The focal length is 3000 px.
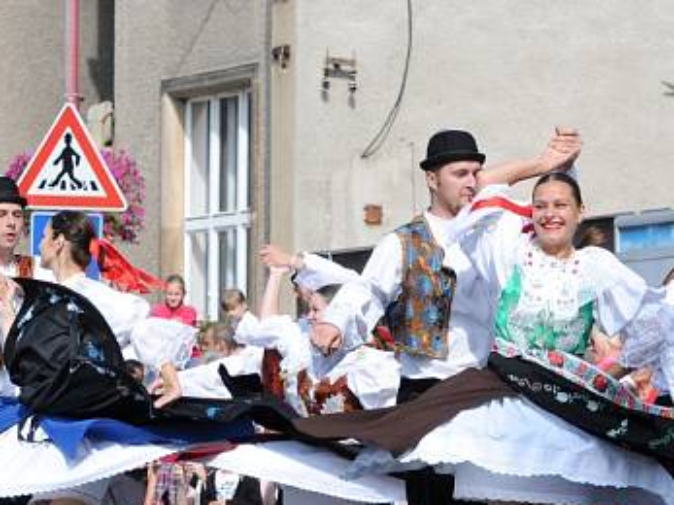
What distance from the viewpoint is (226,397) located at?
13697 mm

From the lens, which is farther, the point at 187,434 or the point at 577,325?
the point at 187,434

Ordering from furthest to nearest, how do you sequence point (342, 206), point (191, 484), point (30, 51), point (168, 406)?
point (30, 51), point (342, 206), point (191, 484), point (168, 406)

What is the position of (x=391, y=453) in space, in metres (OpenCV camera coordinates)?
(0.19, 0.72, 10.72)

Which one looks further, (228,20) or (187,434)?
(228,20)

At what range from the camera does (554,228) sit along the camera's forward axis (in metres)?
10.9

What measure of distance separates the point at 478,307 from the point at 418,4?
18.9 m

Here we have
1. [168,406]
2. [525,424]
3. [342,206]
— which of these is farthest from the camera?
[342,206]

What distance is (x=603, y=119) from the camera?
30.9m

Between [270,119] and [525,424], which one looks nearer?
[525,424]

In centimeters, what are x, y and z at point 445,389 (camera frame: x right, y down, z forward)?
(39, 49, 1075)

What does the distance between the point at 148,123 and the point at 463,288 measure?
20.4m

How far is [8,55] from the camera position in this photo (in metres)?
36.0

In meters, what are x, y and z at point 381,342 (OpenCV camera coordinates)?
(0.20, 0.40, 13.27)

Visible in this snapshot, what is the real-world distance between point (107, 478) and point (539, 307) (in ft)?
8.28

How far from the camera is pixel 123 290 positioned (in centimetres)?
1318

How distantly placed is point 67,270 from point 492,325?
100 inches

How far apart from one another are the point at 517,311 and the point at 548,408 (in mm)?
426

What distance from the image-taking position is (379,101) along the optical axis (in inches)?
1165

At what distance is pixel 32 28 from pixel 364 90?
25.4 feet

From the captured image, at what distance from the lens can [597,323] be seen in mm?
11059

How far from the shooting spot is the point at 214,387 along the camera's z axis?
14660 mm

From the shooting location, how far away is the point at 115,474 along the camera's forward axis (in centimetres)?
1258
